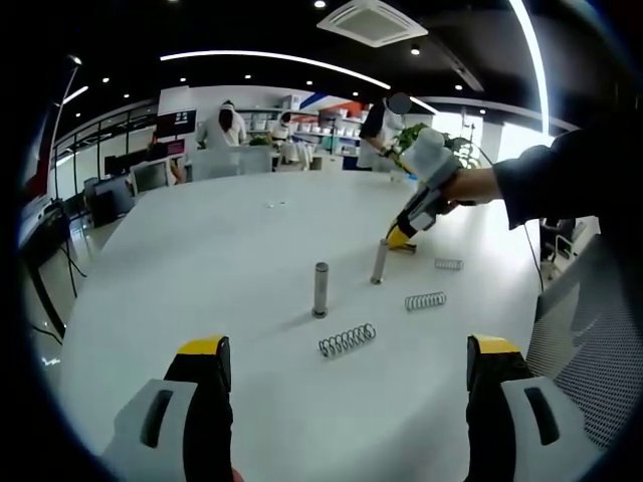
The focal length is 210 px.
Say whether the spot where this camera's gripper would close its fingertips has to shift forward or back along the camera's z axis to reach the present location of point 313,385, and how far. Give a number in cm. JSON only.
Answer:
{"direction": "forward", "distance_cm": 2.1}

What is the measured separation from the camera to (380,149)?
52.51 inches

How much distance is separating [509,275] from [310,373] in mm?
393

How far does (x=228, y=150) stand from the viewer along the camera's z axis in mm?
939

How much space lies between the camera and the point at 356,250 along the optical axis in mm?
346

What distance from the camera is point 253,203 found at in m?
0.54

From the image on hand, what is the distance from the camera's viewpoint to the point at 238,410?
0.10m

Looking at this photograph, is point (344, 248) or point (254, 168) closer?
point (344, 248)

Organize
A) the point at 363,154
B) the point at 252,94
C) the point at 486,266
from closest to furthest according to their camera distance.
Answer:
the point at 486,266, the point at 363,154, the point at 252,94

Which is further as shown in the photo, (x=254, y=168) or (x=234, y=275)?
(x=254, y=168)

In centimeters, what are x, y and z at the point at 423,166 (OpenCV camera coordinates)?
(11.5, -11.1, 25.9)

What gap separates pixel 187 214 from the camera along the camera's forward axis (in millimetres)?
432

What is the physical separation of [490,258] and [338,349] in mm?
388

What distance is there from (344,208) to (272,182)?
0.43 m

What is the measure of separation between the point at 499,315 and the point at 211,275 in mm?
387

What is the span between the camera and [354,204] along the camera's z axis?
607 millimetres

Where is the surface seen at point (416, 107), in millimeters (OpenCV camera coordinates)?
(1820, -3286, 3970)

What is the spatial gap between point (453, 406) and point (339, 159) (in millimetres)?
3109

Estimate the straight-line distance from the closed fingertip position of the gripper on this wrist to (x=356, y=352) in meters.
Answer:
0.07

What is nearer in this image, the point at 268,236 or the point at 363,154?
the point at 268,236

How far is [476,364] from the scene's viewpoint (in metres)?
0.07

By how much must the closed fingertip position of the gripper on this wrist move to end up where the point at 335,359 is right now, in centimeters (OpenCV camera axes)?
(-0.7, 3.7, 4.5)

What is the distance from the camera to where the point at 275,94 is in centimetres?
319.9

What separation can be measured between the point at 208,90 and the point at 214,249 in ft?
13.94

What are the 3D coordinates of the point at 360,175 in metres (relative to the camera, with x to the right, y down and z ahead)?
(0.126, -0.431, 1.214)

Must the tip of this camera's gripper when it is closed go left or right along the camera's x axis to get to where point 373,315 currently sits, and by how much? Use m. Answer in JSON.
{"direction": "right", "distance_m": 0.033}

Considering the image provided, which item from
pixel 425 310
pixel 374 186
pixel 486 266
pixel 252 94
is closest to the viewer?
pixel 425 310
